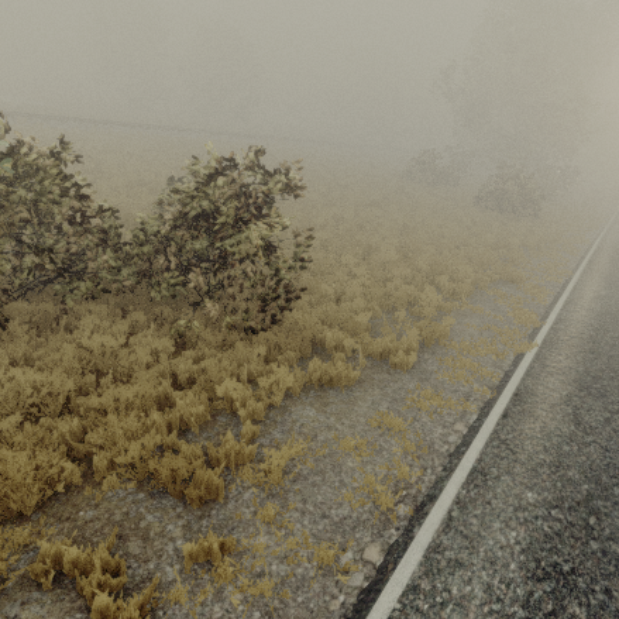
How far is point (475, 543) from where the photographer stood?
5393 millimetres

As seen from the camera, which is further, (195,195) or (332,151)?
(332,151)

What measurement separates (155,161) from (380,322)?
19273 mm

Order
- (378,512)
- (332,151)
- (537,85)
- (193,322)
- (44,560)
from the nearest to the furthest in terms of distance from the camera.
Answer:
(44,560), (378,512), (193,322), (537,85), (332,151)

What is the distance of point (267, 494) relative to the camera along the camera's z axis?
19.8 feet

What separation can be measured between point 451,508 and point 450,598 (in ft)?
3.95

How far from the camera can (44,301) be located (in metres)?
9.83

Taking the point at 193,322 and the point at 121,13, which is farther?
the point at 121,13

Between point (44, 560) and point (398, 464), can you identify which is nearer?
point (44, 560)

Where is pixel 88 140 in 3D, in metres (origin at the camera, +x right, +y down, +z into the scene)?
(-13.09, -10.29, 27.82)

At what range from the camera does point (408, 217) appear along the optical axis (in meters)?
21.5

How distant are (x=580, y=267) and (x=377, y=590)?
58.5 feet

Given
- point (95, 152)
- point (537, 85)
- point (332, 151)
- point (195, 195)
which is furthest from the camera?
point (332, 151)

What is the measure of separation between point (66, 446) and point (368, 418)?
4.29m

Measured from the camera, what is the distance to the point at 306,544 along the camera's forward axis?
542 centimetres

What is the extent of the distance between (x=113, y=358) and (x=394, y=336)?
5.39 metres

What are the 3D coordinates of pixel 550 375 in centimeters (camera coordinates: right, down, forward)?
(511, 138, 918)
